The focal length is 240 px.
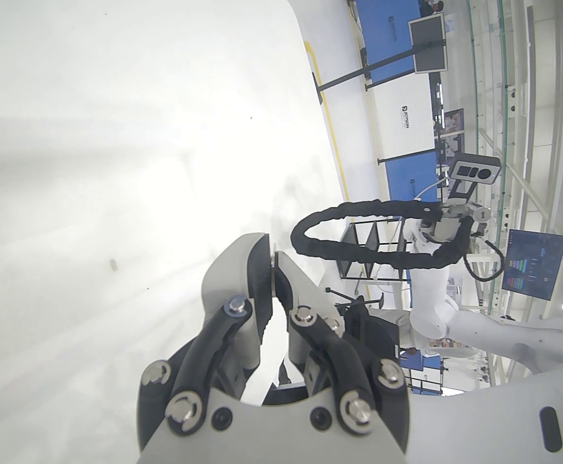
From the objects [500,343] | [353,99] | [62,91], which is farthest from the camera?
[353,99]

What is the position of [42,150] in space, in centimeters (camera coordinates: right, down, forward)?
(-18.1, -6.3, 16.6)

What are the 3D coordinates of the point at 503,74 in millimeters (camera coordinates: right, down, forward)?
(3793, -2711, 3976)

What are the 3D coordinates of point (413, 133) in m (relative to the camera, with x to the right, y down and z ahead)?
(2.158, -1.616, 3.987)

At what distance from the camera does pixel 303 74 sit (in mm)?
579

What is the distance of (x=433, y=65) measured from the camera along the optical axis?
1989 mm

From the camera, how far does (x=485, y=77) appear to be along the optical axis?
13.664 feet

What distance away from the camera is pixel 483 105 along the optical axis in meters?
4.33

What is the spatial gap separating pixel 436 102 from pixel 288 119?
4328 mm

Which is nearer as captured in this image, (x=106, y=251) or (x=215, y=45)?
(x=106, y=251)

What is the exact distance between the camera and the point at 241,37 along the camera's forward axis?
38.9cm

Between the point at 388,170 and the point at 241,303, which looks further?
the point at 388,170

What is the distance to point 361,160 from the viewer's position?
3.87m

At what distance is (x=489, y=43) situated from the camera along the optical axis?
3960 millimetres

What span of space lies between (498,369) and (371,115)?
5.01m

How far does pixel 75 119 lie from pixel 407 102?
4.69 m

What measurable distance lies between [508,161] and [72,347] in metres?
6.21

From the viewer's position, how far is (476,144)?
15.126 ft

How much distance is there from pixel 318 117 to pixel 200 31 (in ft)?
1.26

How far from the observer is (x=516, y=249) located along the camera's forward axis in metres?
2.85

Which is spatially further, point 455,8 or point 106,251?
point 455,8

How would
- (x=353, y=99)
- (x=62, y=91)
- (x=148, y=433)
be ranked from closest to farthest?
(x=148, y=433)
(x=62, y=91)
(x=353, y=99)

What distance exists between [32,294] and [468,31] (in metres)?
6.25
